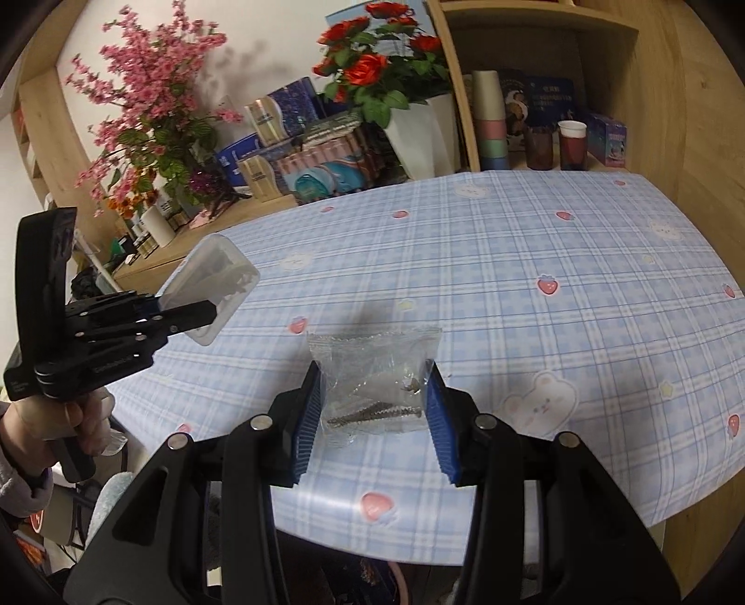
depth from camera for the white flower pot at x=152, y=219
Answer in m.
0.969

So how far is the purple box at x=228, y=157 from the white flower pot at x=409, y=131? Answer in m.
0.756

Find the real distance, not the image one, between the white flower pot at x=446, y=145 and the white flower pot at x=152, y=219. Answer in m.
1.225

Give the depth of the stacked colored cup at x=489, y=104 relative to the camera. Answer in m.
0.432

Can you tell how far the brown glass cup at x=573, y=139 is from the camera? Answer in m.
0.418

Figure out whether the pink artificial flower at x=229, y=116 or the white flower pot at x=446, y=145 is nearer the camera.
white flower pot

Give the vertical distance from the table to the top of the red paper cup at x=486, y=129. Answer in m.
0.096

